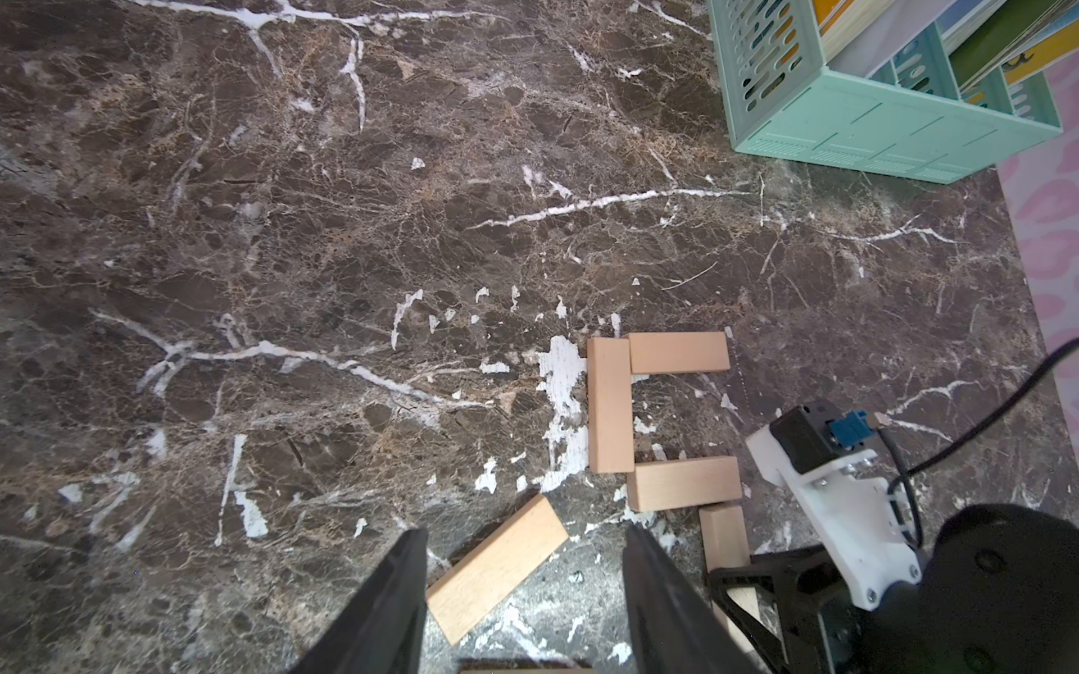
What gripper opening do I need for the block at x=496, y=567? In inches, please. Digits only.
1.3

